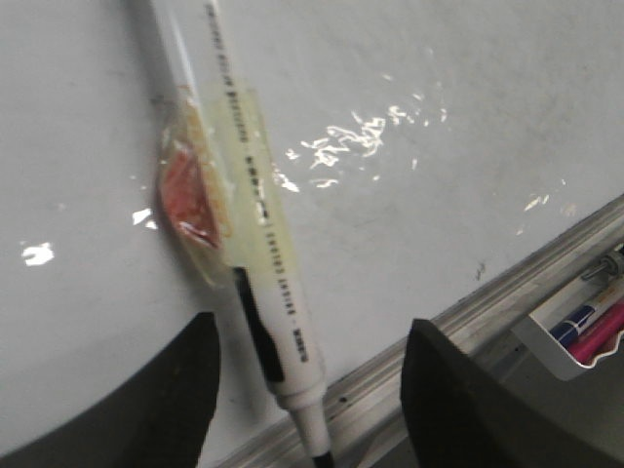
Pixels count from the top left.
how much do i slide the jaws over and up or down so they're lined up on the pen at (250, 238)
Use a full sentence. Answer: Lining up the fingers on the pen at (250, 238) means moving them 1.4 cm to the left and 2.9 cm up.
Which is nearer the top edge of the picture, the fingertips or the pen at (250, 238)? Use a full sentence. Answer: The pen at (250, 238) is closer to the top edge than the fingertips.
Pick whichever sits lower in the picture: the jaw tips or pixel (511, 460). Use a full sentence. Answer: In the picture, pixel (511, 460) appears lower than the jaw tips.
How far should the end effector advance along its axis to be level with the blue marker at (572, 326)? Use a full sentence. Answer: Measured along the approach axis, the fingertips are short of the blue marker at (572, 326) by 24.7 cm.
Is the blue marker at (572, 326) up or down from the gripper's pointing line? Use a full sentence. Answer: To aim directly at the blue marker at (572, 326), the end effector must shift, in its own frame, down.
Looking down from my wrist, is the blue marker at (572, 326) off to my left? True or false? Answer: false
